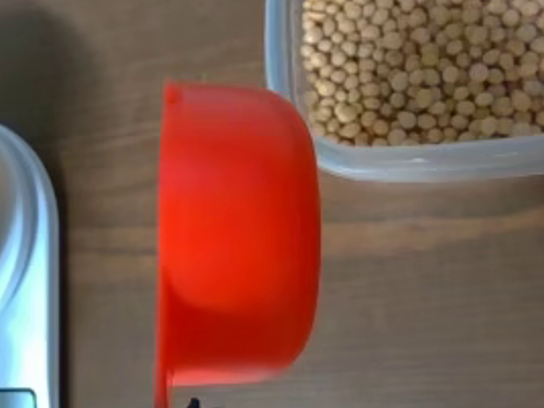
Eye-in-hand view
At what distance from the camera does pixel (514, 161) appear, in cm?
24.8 cm
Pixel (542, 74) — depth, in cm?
27.0 cm
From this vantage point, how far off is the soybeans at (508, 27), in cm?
27.8 cm
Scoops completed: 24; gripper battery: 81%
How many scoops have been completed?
A total of 24 scoops have been completed.
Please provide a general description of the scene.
A red, cup-shaped scoop appears on its side in the centre of the view, above a brown surface with a wood-grain appearance. A clear plastic container of small, round, beige beans is at the upper right, and part of a silver device is visible along the left edge.
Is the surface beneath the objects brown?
Yes, it is brown.
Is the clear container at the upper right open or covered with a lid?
The container is open, with its contents exposed.
